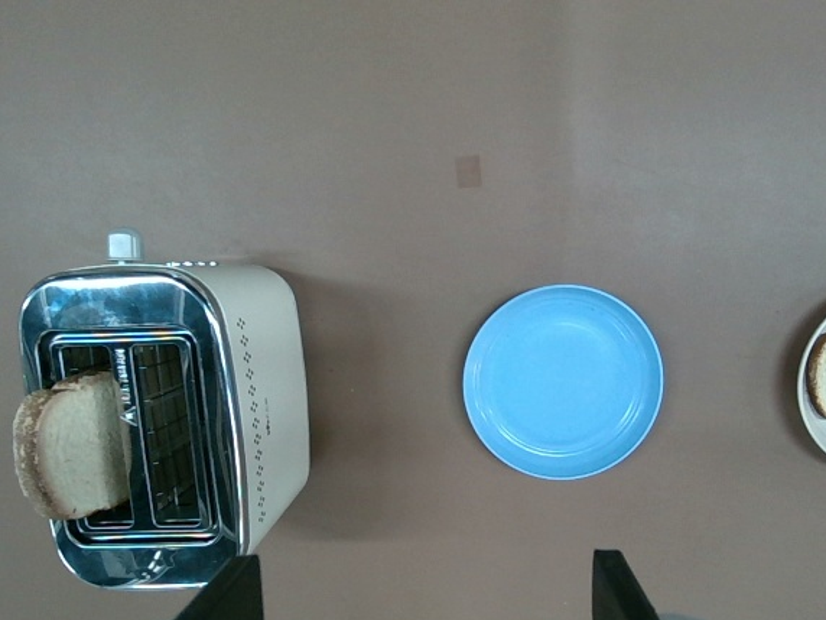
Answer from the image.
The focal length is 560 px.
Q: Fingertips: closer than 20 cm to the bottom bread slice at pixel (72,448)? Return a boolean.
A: false
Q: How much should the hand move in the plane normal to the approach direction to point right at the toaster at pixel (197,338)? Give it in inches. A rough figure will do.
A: left 7 in and up 2 in
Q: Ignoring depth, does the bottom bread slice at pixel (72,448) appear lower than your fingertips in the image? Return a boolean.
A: false
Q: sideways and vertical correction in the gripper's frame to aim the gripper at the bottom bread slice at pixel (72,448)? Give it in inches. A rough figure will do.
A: left 10 in and down 1 in
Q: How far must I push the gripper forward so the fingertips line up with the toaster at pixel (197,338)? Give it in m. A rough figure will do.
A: 0.24 m
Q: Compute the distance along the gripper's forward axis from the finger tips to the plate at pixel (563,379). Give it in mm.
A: 408 mm
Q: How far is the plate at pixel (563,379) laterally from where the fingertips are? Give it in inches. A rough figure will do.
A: right 4 in
